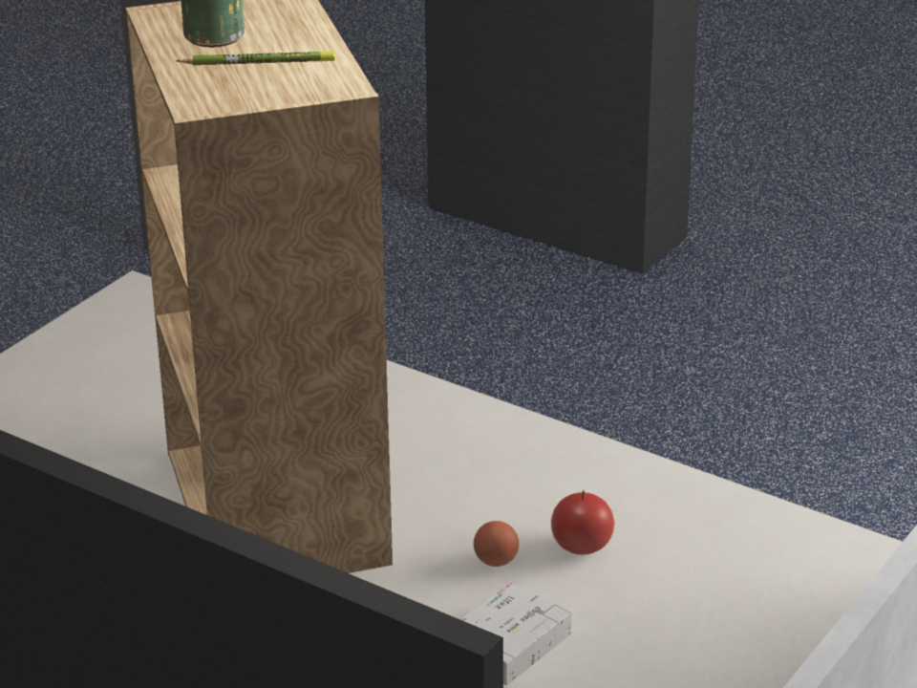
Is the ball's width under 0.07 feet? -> nope
